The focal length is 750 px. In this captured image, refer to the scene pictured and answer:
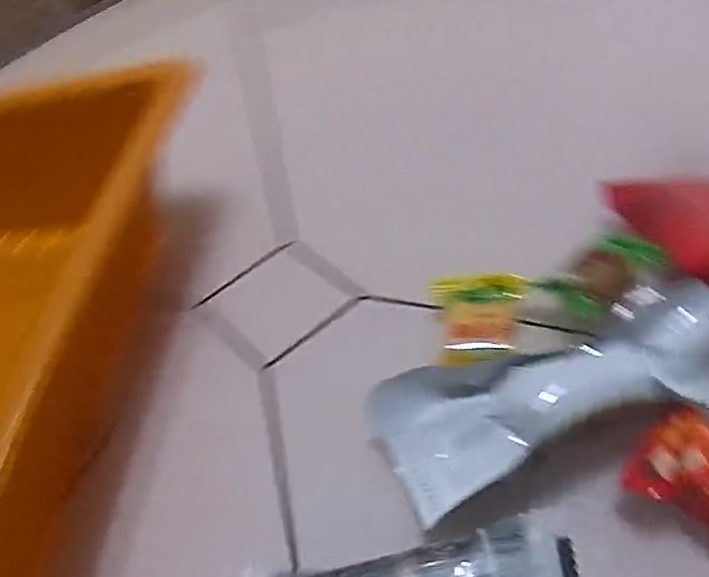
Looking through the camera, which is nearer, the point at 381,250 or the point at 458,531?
the point at 458,531

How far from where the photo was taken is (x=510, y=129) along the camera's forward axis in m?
0.334

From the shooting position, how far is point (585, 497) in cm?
20.5

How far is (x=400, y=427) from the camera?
221 mm

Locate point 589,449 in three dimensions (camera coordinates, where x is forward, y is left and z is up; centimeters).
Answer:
(21.5, -7.2, -4.7)

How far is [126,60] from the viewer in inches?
17.85

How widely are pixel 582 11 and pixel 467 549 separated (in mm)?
349

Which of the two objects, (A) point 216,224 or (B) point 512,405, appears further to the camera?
(A) point 216,224

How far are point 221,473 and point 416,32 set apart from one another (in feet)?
0.936

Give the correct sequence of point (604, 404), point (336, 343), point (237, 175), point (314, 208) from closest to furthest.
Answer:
point (604, 404)
point (336, 343)
point (314, 208)
point (237, 175)

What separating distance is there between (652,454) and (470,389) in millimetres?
57

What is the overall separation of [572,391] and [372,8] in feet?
1.046

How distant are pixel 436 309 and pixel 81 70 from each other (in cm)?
32.1

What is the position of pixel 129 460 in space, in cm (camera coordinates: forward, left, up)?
(23.8, 7.6, -5.6)

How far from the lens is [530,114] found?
341 mm

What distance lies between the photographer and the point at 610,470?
21.0cm

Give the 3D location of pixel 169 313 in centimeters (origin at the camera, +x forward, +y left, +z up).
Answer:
(28.4, 7.1, -0.8)

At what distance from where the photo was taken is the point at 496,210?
0.296m

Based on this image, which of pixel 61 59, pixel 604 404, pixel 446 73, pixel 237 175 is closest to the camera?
pixel 604 404

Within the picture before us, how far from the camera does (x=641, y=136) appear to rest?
1.050 ft

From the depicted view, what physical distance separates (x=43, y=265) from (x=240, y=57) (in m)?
0.180

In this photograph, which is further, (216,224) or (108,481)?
(216,224)

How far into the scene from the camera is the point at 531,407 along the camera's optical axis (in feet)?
0.670
